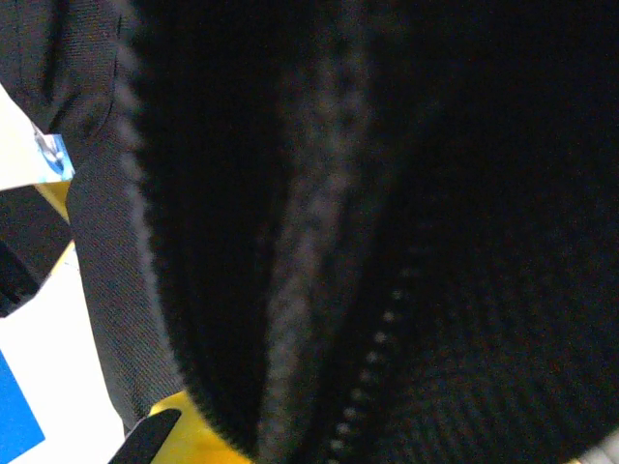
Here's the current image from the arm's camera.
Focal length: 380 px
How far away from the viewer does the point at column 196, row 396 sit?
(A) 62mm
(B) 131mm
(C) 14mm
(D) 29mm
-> (A) 62mm
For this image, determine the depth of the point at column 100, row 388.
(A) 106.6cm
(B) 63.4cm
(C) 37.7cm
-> (B) 63.4cm
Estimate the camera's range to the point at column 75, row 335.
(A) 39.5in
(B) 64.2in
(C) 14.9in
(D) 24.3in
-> (D) 24.3in
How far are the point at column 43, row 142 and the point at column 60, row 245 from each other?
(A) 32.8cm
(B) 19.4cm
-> (A) 32.8cm
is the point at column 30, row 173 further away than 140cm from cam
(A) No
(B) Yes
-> (A) No
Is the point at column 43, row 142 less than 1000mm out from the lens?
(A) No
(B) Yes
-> (B) Yes
